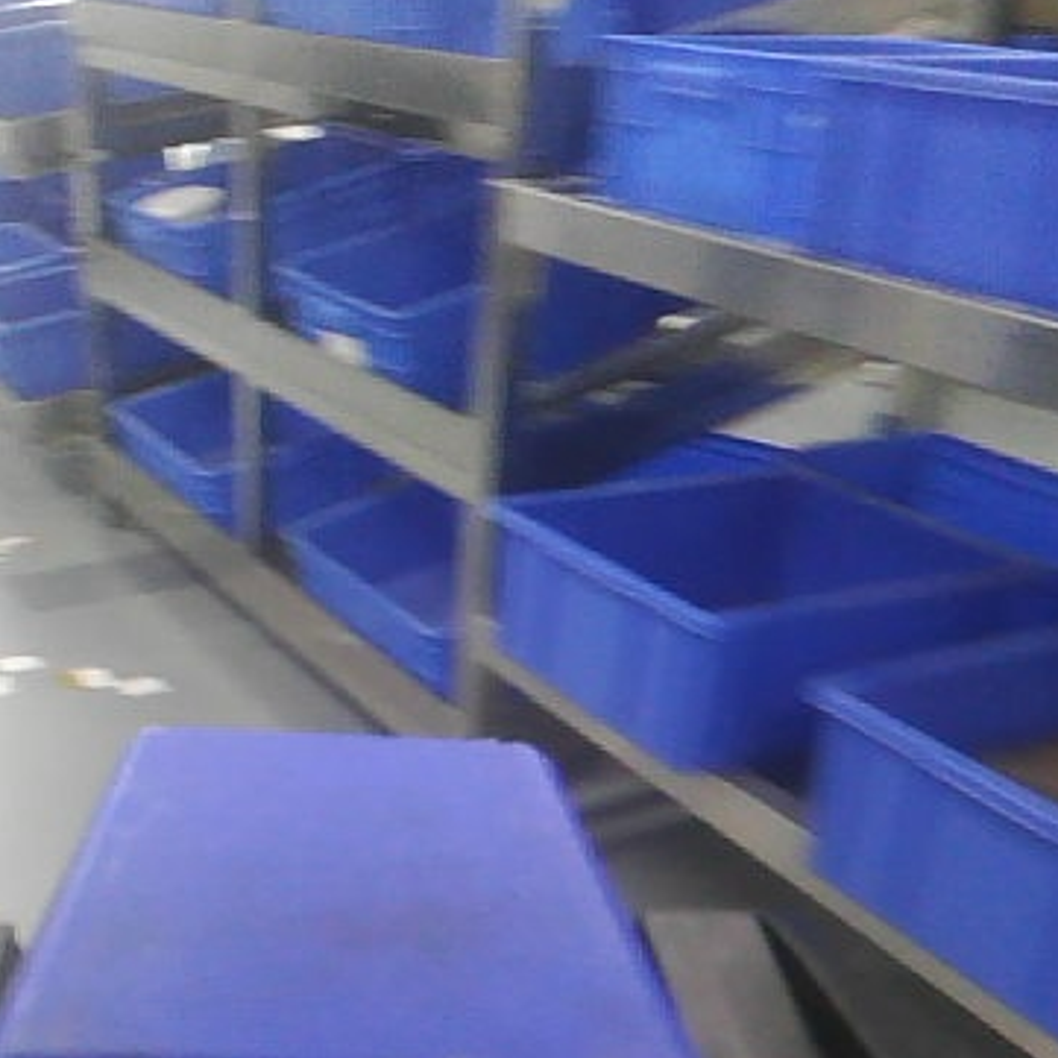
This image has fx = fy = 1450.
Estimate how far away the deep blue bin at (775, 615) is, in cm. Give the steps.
Physical span ~ 54.6 cm
Endpoints: (501, 644), (1028, 589)
Span in the image = sqrt((1028 - 501)**2 + (644 - 589)**2) = 530 px
Depth = focal length * physical span / span in the image = 1450 * 54.6 / 530 = 149.4 cm
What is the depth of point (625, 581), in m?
1.435
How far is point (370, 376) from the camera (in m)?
1.950
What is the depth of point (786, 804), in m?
1.350
